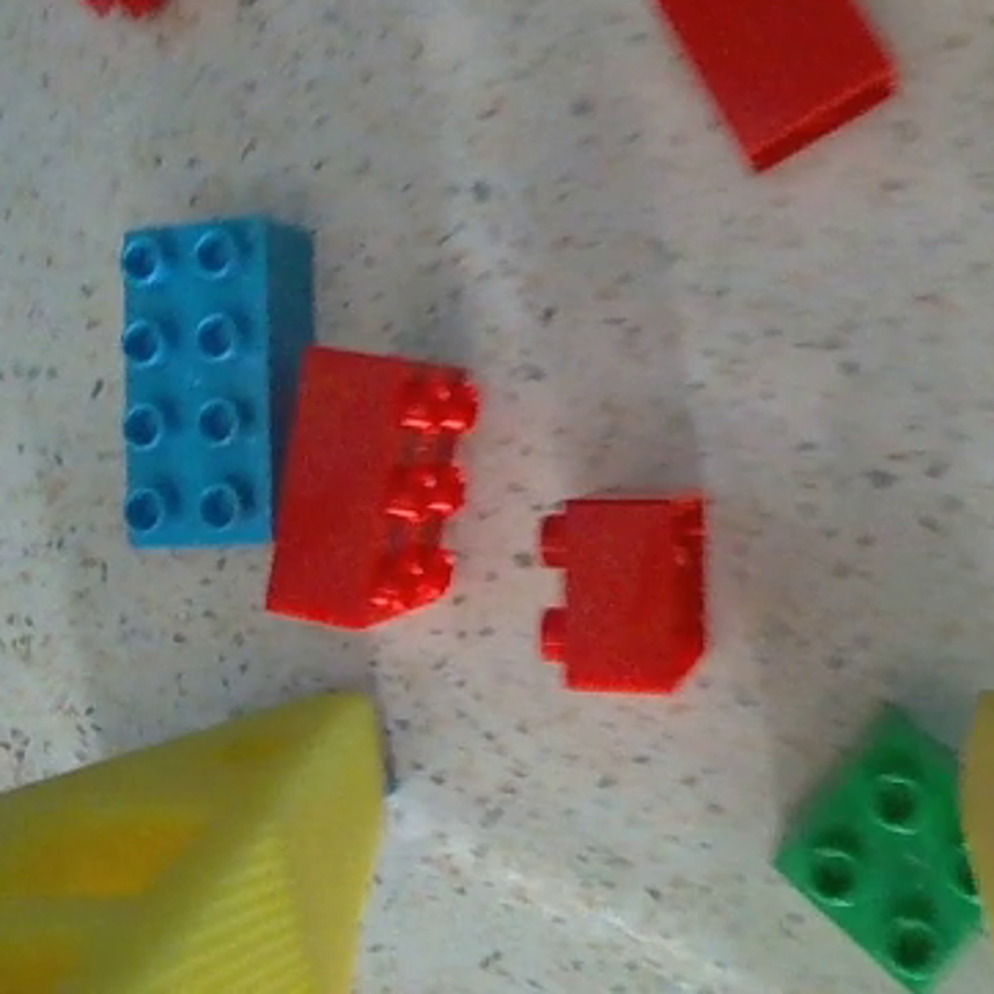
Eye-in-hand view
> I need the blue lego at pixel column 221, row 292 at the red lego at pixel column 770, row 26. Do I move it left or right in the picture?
Right
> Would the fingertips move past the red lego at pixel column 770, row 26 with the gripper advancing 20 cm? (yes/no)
Yes
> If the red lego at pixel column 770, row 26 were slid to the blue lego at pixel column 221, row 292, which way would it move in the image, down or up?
Down
